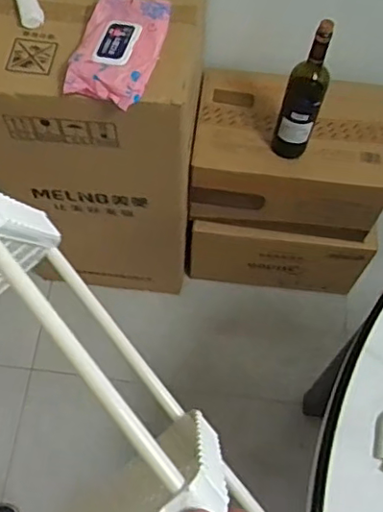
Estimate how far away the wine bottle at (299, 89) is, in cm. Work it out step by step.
Edges: (329, 19), (282, 158)
Real size ≈ 27.6 cm
Apparent size = √((329 - 282)² + (158 - 19)²) = 147 px
Focal length ≈ 590 px
Distance from the camera = focal length × real size / apparent size = 590 × 27.6 / 147 = 110.8 cm
